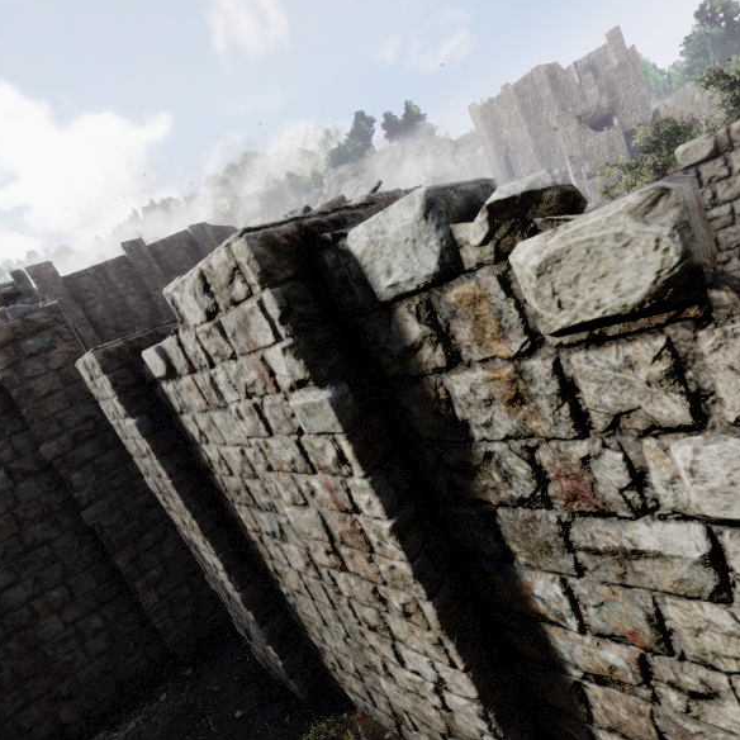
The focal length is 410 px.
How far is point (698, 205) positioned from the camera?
168 centimetres

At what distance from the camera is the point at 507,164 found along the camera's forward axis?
59.3 meters

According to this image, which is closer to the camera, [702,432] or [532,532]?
[702,432]

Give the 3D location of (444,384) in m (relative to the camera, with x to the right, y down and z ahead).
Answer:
(0.44, 0.08, 2.38)

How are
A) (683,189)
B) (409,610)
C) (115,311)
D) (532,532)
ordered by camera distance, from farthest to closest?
(115,311), (409,610), (532,532), (683,189)

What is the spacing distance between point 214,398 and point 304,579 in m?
2.63

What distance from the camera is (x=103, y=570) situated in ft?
27.1

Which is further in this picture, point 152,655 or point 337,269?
point 152,655

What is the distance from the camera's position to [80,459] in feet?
25.7

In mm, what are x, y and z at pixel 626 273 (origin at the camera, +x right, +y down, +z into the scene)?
(986, -374, 1523)

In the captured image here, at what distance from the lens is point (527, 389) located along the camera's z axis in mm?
2056

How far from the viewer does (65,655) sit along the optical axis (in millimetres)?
7984

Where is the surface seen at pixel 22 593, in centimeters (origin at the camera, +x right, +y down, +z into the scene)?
(-634, 407, 768)

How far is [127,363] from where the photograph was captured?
5640mm

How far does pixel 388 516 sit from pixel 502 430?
3.19 feet

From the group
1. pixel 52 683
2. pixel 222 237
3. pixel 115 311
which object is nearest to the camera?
pixel 52 683

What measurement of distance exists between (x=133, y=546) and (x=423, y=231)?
29.7 feet

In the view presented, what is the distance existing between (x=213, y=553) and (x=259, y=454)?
11.4 ft

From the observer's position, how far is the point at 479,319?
2.05 meters

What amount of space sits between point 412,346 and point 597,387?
3.27ft

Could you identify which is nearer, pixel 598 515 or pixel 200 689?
pixel 598 515

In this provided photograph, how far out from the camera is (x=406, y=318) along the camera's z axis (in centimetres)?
234

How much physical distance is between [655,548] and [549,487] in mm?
540
